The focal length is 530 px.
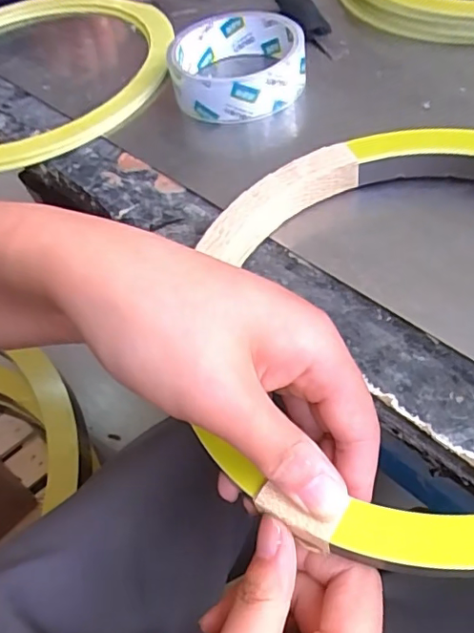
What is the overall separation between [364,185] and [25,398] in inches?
31.19

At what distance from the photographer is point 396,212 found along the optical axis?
0.968 feet

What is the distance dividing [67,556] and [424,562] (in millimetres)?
320

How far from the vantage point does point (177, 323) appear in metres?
0.167

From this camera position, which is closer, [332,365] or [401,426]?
[332,365]

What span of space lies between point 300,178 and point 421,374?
12.3 cm

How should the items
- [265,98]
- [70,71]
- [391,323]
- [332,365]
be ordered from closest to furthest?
[332,365] → [391,323] → [265,98] → [70,71]

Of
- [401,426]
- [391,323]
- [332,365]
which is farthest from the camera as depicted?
[391,323]

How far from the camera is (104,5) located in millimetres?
490

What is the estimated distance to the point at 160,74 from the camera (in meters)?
0.396

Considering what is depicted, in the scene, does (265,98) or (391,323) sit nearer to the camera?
(391,323)

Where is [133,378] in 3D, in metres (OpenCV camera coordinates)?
(-0.032, 0.021, 0.170)

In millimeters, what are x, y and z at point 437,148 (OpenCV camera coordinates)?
(105, -84, 289)

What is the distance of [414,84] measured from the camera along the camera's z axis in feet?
1.154

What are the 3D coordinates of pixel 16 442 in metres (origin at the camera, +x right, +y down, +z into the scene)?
(-0.417, 0.249, 1.031)

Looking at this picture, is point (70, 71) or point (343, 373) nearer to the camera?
point (343, 373)

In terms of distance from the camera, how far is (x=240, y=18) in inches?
15.48

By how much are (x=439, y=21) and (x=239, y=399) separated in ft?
1.126

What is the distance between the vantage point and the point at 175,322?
167 mm

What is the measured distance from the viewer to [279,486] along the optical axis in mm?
175

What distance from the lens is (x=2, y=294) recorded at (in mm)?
197

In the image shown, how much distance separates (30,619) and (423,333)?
1.071 feet

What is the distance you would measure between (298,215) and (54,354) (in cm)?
89.2
